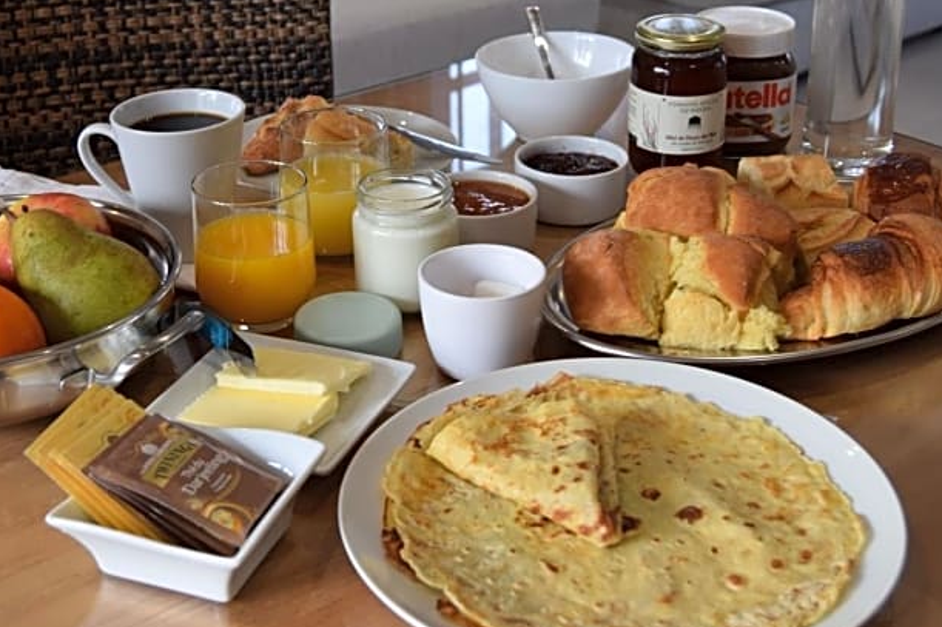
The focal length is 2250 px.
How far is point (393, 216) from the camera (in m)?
1.540
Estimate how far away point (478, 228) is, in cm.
160.9
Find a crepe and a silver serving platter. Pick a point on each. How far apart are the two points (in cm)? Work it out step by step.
Crepe: at (679, 555), depth ≈ 128.4 cm
Silver serving platter: at (788, 348), depth ≈ 146.7 cm
Offset in the image plane ≈ 14.2 cm
Depth offset = 146.7 - 128.4 = 18.3 cm
Total distance = √(offset in the image plane² + depth offset²) = √(14.2² + 18.3²) = 23.2 cm
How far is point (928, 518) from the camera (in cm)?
133.9
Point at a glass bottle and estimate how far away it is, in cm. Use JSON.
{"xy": [859, 2], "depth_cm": 172.0}
